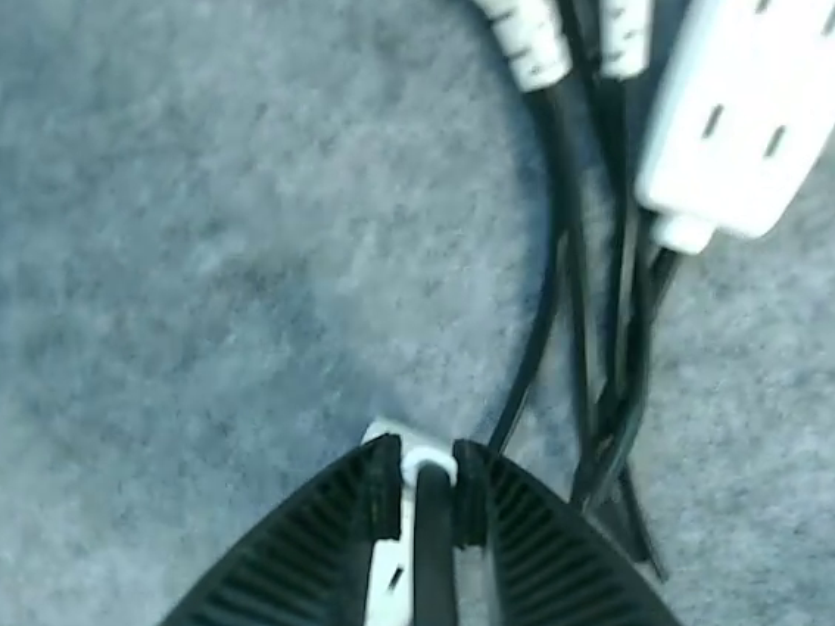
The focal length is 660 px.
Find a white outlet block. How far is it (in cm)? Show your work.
Pixel: (770, 105)
Opposite edges: (669, 60), (827, 140)
Size in pixels = sqrt((827 - 669)^2 + (140 - 60)^2) = 177 px
Actual size ≈ 3.2 cm
Depth = focal length * actual size / size in pixels = 660 * 3.2 / 177 = 11.9 cm
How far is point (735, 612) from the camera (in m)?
0.181
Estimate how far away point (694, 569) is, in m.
0.178
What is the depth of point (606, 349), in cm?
15.5
